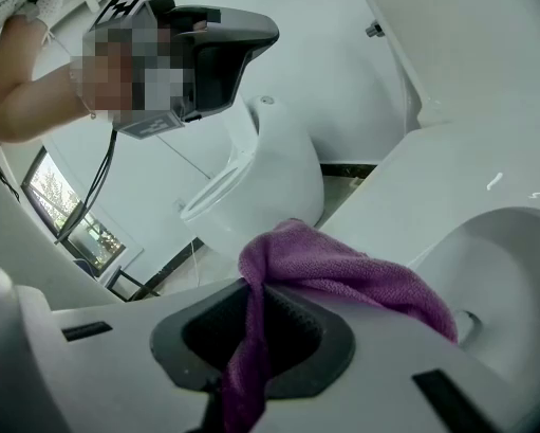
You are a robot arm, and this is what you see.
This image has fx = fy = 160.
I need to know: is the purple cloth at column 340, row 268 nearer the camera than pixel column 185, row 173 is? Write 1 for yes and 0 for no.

1

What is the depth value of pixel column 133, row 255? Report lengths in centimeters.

110.7 cm

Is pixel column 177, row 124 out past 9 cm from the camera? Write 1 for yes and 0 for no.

1

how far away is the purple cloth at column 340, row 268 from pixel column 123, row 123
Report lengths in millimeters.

200 mm

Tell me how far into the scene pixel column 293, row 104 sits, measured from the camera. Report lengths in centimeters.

76.9 cm

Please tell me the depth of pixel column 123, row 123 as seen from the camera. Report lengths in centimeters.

8.8 cm

